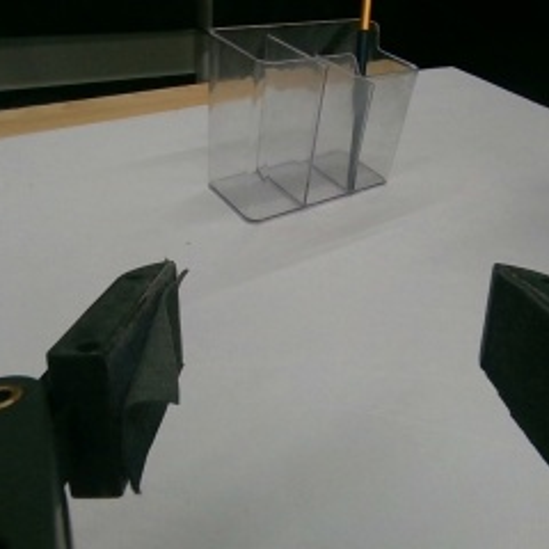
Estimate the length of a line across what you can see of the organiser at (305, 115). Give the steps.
Real size ≈ 13.2 cm
Edge pixels: (211, 121), (403, 121)
Size in pixels = 403 − 211 = 192 px
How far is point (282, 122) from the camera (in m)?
0.28
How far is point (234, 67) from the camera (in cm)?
27.6
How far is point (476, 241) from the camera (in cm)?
33.4
